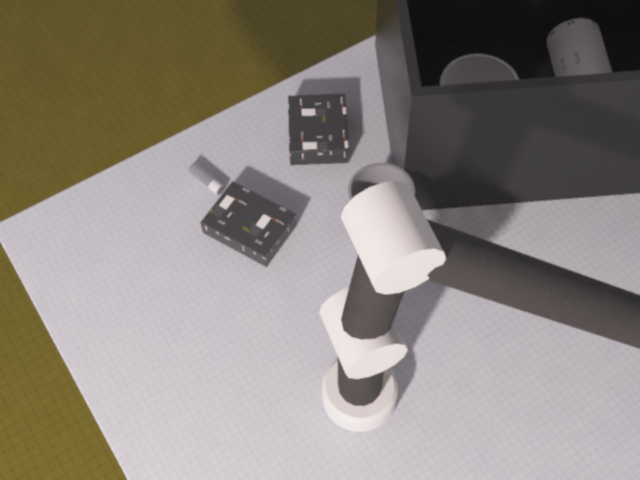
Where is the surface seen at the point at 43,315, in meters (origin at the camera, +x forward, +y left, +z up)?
(1.086, 0.312, -0.085)

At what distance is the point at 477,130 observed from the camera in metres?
1.014

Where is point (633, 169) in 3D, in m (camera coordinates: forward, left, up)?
(1.106, -0.360, 0.081)

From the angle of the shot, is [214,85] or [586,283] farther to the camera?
[214,85]

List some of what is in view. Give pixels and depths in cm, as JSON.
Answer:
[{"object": "box", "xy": [249, 223], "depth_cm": 111.1}]

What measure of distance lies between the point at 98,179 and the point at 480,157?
462 mm

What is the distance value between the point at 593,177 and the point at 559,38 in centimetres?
20.0

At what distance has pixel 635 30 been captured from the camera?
1275 millimetres

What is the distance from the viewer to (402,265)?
28.35 inches

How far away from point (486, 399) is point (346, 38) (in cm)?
140.2

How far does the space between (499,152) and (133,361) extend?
46.2 centimetres

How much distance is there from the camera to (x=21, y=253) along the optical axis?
112.6 centimetres

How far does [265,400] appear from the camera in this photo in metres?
1.032

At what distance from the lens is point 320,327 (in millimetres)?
1073

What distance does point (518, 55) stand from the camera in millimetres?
1259

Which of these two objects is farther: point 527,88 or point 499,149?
point 499,149

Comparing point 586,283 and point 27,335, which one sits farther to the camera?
point 27,335

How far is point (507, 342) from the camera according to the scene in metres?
1.061
